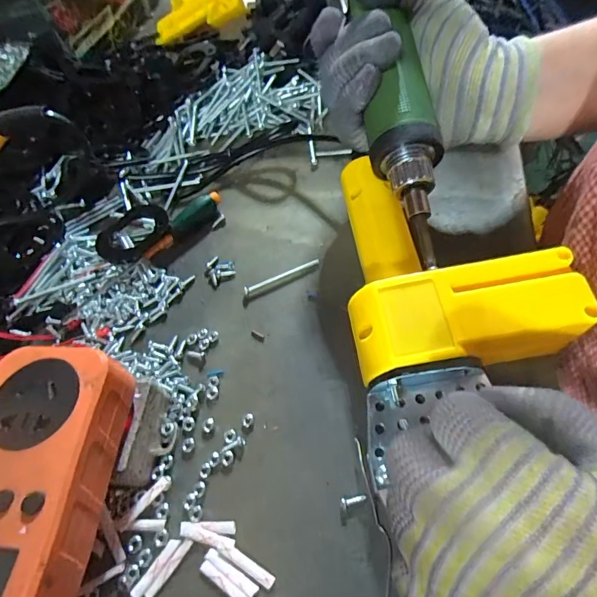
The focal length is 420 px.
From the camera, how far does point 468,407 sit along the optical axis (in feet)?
0.493

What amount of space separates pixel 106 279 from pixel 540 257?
0.283m

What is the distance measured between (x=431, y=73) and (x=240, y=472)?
0.255 meters

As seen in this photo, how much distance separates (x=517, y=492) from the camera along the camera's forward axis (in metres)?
0.127

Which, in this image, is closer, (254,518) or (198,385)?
(254,518)

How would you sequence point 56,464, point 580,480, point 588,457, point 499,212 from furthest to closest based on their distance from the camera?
point 499,212 → point 56,464 → point 588,457 → point 580,480

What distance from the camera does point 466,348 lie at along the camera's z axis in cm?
19.2

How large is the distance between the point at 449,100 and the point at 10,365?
275 millimetres

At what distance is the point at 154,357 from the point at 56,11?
0.407 meters

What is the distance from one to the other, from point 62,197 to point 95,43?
229mm

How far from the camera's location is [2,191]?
37.2cm

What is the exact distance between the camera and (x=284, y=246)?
0.312 metres

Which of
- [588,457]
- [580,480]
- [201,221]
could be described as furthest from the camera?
[201,221]

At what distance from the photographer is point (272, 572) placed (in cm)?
19.2

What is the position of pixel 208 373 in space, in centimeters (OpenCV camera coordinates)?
(-5.5, 4.6, 25.7)

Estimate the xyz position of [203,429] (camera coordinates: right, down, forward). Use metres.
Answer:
(-0.054, 0.074, 0.237)

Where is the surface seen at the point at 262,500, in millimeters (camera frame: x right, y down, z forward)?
(-18, 103, 212)

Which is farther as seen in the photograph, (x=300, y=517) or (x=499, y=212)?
(x=499, y=212)

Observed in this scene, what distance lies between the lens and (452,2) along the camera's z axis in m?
0.239

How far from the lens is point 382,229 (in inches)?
9.53

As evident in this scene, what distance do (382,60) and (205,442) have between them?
0.234 metres

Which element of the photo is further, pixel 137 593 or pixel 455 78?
pixel 455 78

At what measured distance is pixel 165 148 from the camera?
0.393 m
